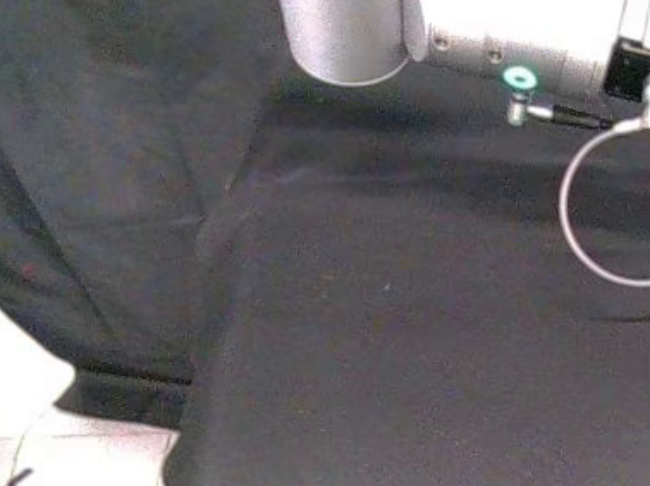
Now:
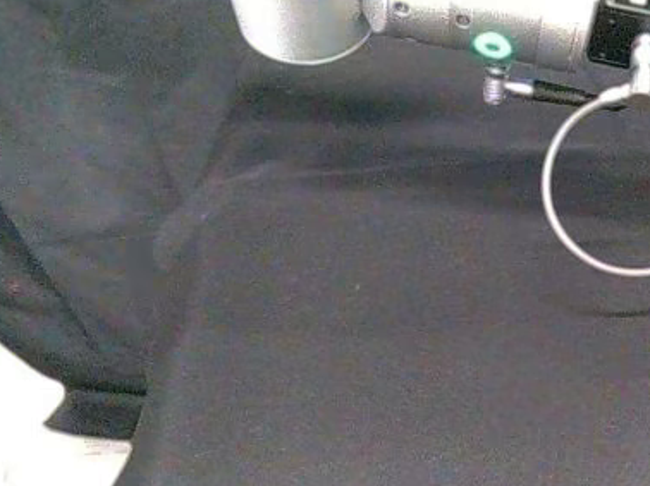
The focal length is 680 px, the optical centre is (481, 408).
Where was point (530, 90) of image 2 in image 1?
[549, 114]
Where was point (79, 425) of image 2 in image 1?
[89, 406]
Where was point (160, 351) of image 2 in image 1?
[209, 339]
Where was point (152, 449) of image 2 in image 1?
[204, 426]
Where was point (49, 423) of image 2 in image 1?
[58, 403]
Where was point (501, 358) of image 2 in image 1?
[516, 355]
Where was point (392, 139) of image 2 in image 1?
[417, 149]
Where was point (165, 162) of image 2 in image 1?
[185, 153]
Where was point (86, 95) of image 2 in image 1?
[112, 87]
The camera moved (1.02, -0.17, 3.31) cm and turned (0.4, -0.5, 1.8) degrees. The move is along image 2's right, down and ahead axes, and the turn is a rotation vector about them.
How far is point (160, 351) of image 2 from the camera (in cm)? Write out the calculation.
Same point in image 1: (209, 339)
Lens distortion: small
Corrected for the turn = (209, 339) rotated by (-0.4, 0.5, -1.8) degrees = (214, 352)
Disparity in x = 214 - 160 = 54 px
Pixels from centre = 214 - 481 = -267 px
Depth = (focal length * move right - pixels from centre * move ahead) / disparity = (680 * 1.02 - (-267) * 3.31) / 54 = (693.6 - (-883.77)) / 54 = 1577.37 / 54 = 29.2 cm
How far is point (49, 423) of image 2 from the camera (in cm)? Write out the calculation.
Same point in image 1: (58, 403)
Lens distortion: small
Corrected for the turn = (58, 403) rotated by (-0.4, 0.5, -1.8) degrees = (66, 421)
Disparity in x = 66 - 49 = 17 px
Pixels from centre = 66 - 481 = -415 px
Depth = (focal length * move right - pixels from centre * move ahead) / disparity = (680 * 1.02 - (-415) * 3.31) / 17 = (693.6 - (-1373.65)) / 17 = 2067.25 / 17 = 121.6 cm
